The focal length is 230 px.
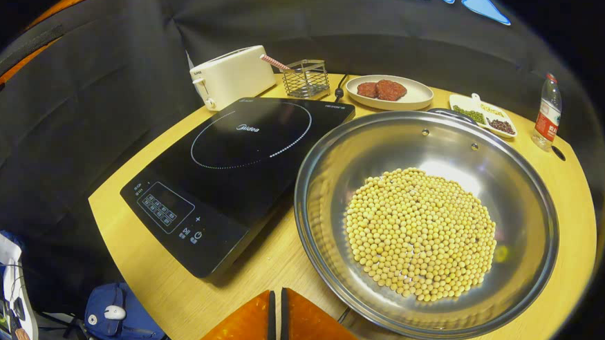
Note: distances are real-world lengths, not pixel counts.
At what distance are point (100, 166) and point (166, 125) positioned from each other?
40.1 centimetres

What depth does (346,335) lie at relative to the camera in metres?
0.070

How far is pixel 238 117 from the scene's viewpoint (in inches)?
14.61

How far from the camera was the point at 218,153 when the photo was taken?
282mm

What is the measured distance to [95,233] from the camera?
60.6cm

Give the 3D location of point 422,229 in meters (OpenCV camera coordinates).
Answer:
(0.121, 0.061, 0.190)

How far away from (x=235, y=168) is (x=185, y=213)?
83 mm

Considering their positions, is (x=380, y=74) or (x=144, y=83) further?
(x=144, y=83)

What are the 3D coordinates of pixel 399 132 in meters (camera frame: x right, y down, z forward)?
(0.119, -0.055, 0.253)

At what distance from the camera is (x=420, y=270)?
0.158 metres

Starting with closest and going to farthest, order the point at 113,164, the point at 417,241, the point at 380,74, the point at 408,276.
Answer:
1. the point at 408,276
2. the point at 417,241
3. the point at 380,74
4. the point at 113,164

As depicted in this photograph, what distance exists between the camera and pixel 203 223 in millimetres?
190

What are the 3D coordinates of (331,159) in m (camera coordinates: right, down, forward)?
(0.030, -0.013, 0.225)

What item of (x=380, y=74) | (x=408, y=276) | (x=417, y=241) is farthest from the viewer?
(x=380, y=74)

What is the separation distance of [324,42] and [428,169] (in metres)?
0.586

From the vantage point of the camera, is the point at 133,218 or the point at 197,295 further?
the point at 133,218

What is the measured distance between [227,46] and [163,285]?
86.2cm

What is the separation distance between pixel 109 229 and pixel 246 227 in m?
0.282

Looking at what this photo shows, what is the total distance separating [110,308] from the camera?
1.189ft

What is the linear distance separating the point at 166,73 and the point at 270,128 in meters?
0.830

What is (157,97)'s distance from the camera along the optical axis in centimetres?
85.5

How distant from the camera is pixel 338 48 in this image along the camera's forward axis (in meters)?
0.600

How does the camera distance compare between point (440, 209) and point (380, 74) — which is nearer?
point (440, 209)
